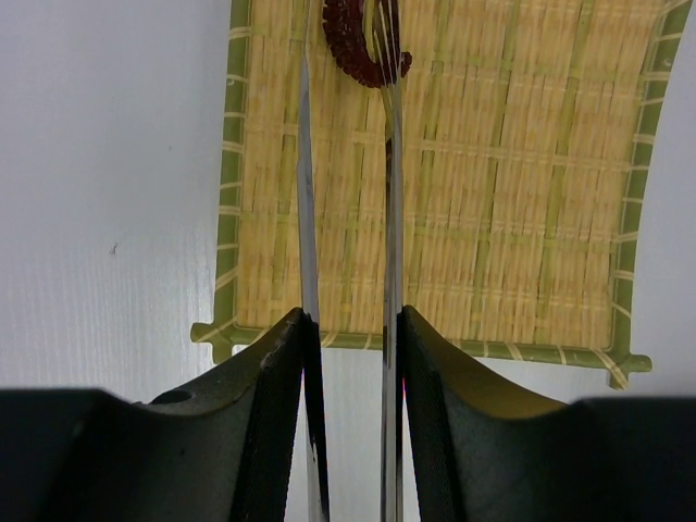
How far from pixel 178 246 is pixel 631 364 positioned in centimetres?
23.3

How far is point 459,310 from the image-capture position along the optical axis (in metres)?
0.223

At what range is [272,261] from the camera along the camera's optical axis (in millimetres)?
207

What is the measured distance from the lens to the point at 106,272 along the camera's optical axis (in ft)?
0.693

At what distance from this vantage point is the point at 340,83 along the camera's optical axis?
7.95 inches

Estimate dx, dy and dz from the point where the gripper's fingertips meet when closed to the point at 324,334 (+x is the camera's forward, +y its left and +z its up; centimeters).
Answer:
(6.4, 1.3, -1.7)

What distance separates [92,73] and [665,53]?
0.274 metres

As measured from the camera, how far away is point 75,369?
0.218 meters

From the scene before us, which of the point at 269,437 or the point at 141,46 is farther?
the point at 141,46

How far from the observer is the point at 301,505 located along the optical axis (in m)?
0.240

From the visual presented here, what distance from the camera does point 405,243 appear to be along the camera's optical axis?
21.6 cm

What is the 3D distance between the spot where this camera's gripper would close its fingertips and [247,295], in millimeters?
72

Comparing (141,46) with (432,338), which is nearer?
(432,338)

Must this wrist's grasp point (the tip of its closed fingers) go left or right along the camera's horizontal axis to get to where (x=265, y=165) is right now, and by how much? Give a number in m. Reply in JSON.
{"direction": "left", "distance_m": 0.040}

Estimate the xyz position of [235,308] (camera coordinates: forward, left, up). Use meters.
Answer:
(0.199, 0.055, -0.021)

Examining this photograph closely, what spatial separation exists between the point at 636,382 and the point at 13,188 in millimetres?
346

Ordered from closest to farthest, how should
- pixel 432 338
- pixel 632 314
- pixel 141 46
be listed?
pixel 432 338
pixel 141 46
pixel 632 314

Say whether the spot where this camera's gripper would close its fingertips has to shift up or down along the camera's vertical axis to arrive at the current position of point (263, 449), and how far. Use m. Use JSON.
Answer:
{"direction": "down", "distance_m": 0.017}

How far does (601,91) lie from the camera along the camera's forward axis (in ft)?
0.692

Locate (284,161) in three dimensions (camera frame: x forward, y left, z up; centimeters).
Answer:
(20.4, 3.3, 4.8)

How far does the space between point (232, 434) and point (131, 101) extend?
193mm

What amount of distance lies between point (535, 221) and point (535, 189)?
0.053 ft

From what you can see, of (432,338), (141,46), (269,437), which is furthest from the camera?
(141,46)

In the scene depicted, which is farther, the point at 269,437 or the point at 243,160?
the point at 243,160

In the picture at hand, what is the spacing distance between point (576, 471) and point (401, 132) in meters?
0.189

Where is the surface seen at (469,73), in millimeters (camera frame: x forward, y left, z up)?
(207, -56, 92)

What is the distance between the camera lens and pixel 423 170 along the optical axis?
21.3 centimetres
